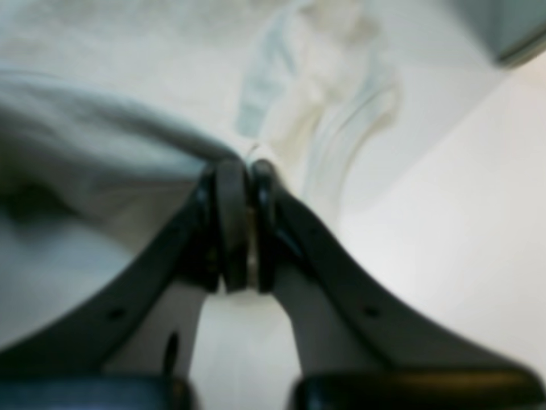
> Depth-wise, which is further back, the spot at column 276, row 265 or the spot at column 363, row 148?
The spot at column 363, row 148.
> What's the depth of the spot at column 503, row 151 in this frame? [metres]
0.302 meters.
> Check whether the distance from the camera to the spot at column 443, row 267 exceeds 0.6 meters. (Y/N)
N.
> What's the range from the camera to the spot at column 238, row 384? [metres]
0.199 meters.
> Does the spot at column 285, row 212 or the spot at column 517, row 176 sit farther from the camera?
The spot at column 517, row 176.
